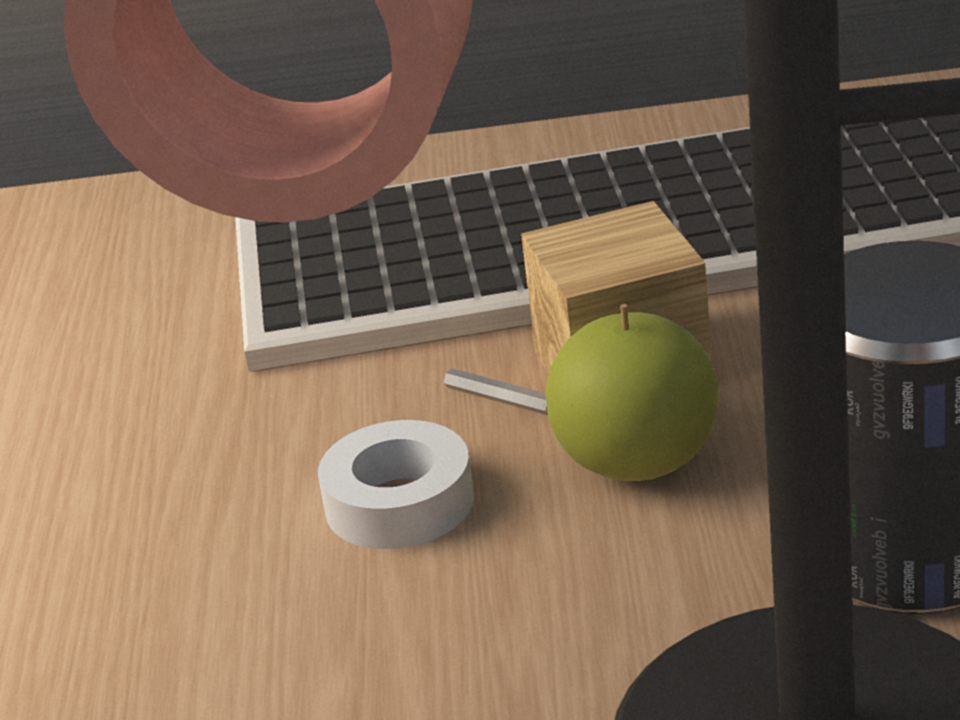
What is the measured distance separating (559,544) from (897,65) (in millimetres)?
504

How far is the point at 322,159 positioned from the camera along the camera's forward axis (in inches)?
22.53

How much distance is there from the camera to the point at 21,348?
3.072ft

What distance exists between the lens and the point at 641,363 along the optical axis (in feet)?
2.501

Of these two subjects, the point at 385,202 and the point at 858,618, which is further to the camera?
the point at 385,202

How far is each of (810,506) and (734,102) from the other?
50.7 centimetres

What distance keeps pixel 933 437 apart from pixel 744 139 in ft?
1.144

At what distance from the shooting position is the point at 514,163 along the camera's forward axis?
103.5 cm

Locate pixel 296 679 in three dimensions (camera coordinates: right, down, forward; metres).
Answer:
(-0.064, 0.111, 0.721)

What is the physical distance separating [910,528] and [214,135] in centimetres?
26.9

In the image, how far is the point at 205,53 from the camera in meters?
1.141

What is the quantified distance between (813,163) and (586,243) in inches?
12.23

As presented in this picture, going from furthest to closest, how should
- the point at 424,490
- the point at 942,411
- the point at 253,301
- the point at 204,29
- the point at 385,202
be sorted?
the point at 204,29 → the point at 385,202 → the point at 253,301 → the point at 424,490 → the point at 942,411

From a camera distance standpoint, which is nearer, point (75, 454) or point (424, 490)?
point (424, 490)

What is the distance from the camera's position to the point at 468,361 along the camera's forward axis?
0.883 metres

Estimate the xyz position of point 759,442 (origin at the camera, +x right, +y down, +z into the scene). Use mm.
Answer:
(109, 32, 809)

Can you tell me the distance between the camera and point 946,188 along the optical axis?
0.928 metres

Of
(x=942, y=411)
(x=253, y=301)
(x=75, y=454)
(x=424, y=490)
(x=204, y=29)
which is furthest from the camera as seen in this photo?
(x=204, y=29)

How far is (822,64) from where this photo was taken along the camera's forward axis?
519 mm

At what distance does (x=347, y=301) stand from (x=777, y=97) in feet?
1.351

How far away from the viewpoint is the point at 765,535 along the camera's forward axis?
0.759 metres

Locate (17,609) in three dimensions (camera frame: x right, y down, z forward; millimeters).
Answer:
(-172, 93, 773)
